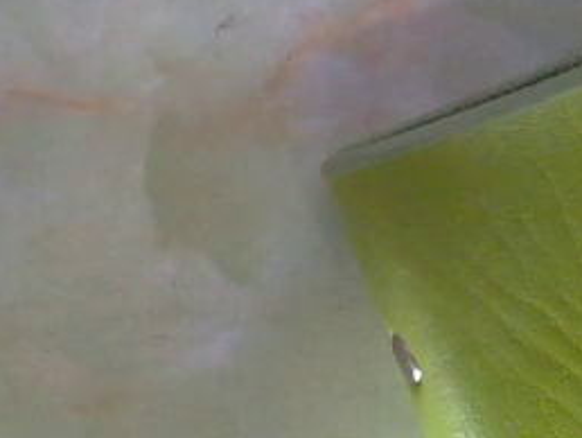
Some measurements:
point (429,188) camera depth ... 8.7 centimeters
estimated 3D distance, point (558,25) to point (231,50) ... 3.8 centimeters
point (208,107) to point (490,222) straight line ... 3.4 centimeters
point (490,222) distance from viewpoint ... 8.7 centimeters
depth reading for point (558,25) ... 10.2 centimeters
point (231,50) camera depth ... 10.0 centimeters
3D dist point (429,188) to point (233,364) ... 3.2 centimeters
